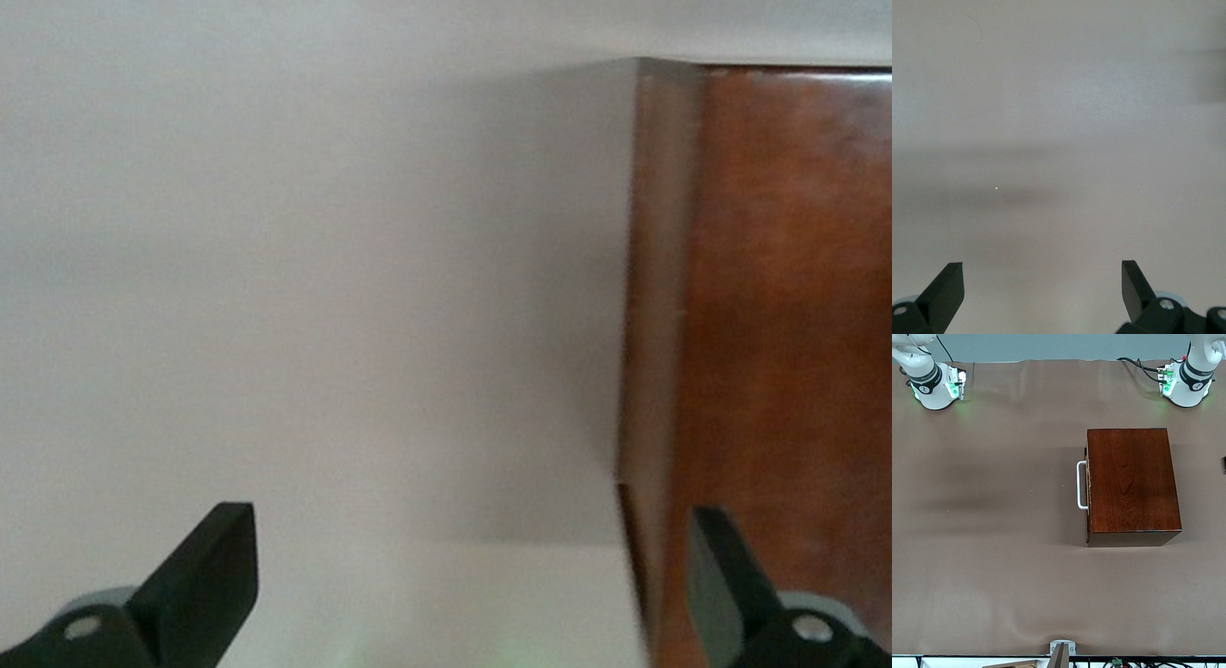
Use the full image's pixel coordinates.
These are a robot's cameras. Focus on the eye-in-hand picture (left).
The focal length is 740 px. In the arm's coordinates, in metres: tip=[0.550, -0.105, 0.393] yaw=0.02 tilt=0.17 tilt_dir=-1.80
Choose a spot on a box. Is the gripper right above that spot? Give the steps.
Box: pixel (891, 374)
Where the gripper would land: (525, 212)
Offset right in the picture ≈ 0.181 m
Offset up in the picture ≈ -0.042 m
Picture right, in the arm's axes = (cos(yaw), sin(yaw)) = (cos(0.02), sin(0.02)) = (1.000, 0.020)
Picture up, in the arm's axes = (-sin(yaw), cos(yaw)) = (-0.020, 1.000)
Move = offset right · picture right + offset up · picture up = 0.181 · (1.000, 0.020) + (-0.042) · (-0.020, 1.000) = (0.182, -0.038) m
Target = tip + move = (0.550, -0.105) + (0.182, -0.038) = (0.732, -0.143) m
Distance to move = √(0.182² + (-0.038)²) = 0.186 m
Lined up (within 0.02 m)? 0.186 ≥ 0.02, so no
